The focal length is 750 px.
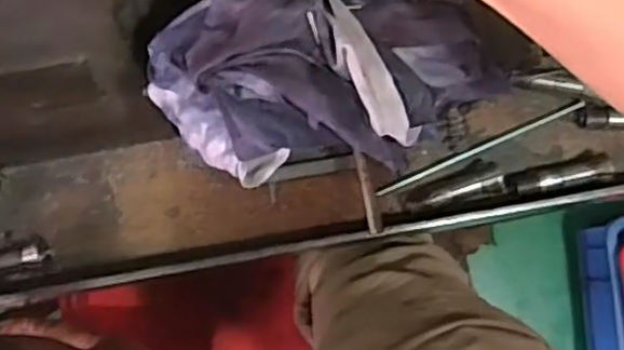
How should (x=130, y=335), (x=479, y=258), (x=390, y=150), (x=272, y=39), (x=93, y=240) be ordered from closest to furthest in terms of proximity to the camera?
(x=272, y=39) < (x=390, y=150) < (x=93, y=240) < (x=130, y=335) < (x=479, y=258)

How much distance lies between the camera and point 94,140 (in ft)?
1.917

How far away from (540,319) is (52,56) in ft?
3.546

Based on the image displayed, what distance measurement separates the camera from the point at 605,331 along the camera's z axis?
49.10 inches

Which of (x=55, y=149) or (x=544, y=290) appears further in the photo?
(x=544, y=290)

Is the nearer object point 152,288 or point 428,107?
point 428,107

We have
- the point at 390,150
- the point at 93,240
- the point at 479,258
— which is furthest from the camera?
the point at 479,258

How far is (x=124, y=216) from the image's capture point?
1.935ft

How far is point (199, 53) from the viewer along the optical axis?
35.9 centimetres

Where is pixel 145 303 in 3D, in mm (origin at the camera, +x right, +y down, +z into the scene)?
(-198, 151, 892)

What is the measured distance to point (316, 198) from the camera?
0.592 metres

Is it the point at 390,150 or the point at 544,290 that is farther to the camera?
the point at 544,290

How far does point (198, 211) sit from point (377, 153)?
0.796ft

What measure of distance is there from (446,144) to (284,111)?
0.276 m

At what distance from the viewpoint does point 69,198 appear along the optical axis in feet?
1.926

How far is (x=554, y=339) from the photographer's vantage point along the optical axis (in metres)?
1.299

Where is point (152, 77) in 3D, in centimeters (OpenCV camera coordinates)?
(-8.4, -5.2, 39.5)

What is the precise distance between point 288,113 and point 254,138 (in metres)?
0.022

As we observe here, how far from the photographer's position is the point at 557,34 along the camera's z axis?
0.294 metres

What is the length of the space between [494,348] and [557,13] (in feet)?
0.924

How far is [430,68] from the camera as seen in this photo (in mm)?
372

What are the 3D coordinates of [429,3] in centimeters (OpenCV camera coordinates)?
(5.9, -8.6, 37.7)

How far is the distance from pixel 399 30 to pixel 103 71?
18.2 cm
